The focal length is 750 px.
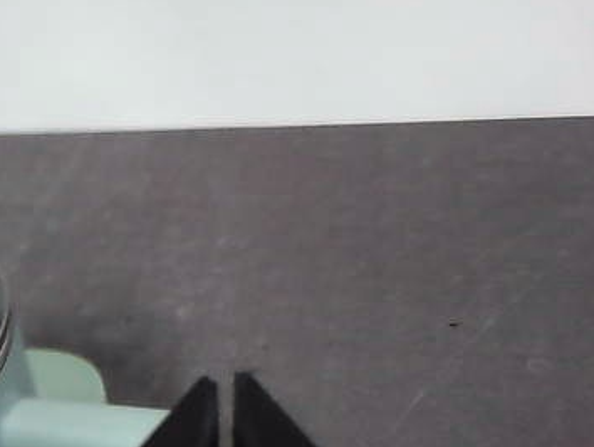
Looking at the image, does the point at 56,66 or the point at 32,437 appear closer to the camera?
the point at 32,437

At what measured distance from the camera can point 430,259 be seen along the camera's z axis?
586 millimetres

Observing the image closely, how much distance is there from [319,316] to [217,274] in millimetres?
91

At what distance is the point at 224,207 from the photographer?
25.71 inches

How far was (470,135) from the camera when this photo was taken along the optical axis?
2.429ft

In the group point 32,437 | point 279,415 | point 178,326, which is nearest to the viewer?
point 279,415

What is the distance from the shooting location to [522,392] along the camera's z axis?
475mm

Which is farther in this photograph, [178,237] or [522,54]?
[522,54]

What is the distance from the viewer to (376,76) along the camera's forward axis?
2.443ft

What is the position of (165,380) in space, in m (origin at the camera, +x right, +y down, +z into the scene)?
(-0.086, 0.103, 0.489)

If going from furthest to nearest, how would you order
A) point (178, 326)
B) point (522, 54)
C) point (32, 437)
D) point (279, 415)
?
point (522, 54)
point (178, 326)
point (32, 437)
point (279, 415)

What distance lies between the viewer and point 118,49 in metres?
0.740

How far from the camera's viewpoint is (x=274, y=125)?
2.554ft

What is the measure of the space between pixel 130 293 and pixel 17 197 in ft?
0.637

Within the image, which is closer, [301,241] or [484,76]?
[301,241]

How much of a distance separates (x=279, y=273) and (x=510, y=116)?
1.051 ft

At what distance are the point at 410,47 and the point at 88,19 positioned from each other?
311 millimetres

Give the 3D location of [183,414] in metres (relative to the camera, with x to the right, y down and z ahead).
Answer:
(-0.016, 0.027, 0.105)

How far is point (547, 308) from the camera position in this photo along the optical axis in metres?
0.537

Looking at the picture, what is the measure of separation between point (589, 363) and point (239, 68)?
422mm

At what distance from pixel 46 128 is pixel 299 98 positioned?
0.902 ft

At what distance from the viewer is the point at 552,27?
71.1 cm

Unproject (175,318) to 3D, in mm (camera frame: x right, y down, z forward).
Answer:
(-87, 68, 539)
